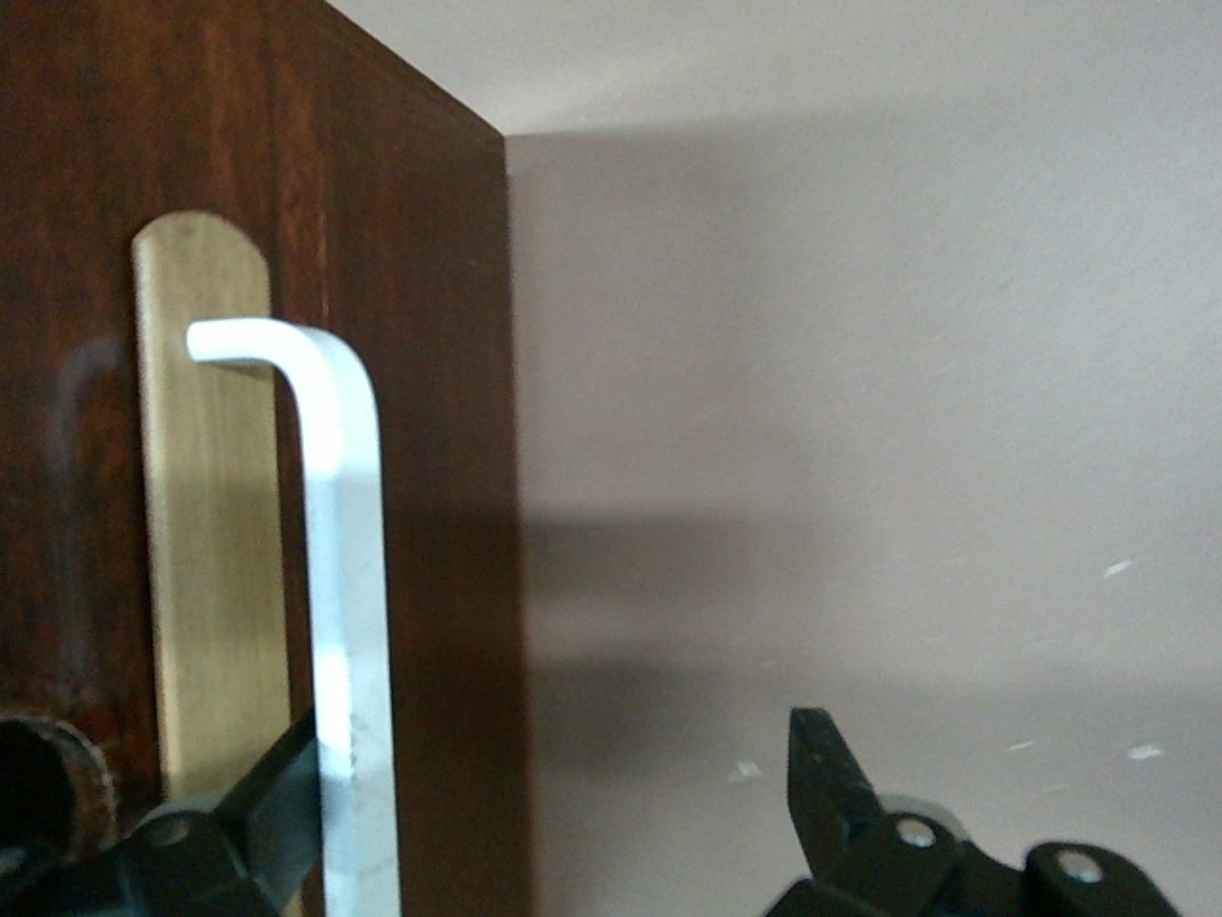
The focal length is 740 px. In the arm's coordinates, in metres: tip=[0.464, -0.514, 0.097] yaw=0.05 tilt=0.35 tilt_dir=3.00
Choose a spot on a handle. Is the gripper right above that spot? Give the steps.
Handle: at (346, 612)
Going straight down, the gripper lands at: (689, 632)
Error right in the picture: about -0.018 m
Error up in the picture: about 0.039 m
Picture right, in the arm's axes = (cos(yaw), sin(yaw)) = (cos(0.05), sin(0.05)) = (0.999, 0.050)
Picture up, in the arm's axes = (-sin(yaw), cos(yaw)) = (-0.050, 0.999)
Move = error right * picture right + error up * picture up = -0.018 * (0.999, 0.050) + 0.039 * (-0.050, 0.999) = (-0.020, 0.038) m
Goal = tip + move = (0.464, -0.514) + (-0.020, 0.038) = (0.444, -0.476) m
Distance to move = sqrt((-0.020)^2 + 0.038^2) = 0.043 m
Lined up (within 0.02 m)? 0.043 >= 0.02, so no
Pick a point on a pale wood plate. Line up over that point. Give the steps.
Pale wood plate: at (201, 497)
Going straight down, the gripper lands at: (689, 632)
Error right in the picture: about -0.052 m
Error up in the picture: about 0.059 m
Picture right, in the arm's axes = (cos(yaw), sin(yaw)) = (cos(0.05), sin(0.05)) = (0.999, 0.050)
Picture up, in the arm's axes = (-sin(yaw), cos(yaw)) = (-0.050, 0.999)
Move = error right * picture right + error up * picture up = -0.052 * (0.999, 0.050) + 0.059 * (-0.050, 0.999) = (-0.055, 0.056) m
Goal = tip + move = (0.464, -0.514) + (-0.055, 0.056) = (0.409, -0.458) m
Distance to move = sqrt((-0.055)^2 + 0.056^2) = 0.078 m
Lined up before the move (within 0.02 m)? 0.078 >= 0.02, so no
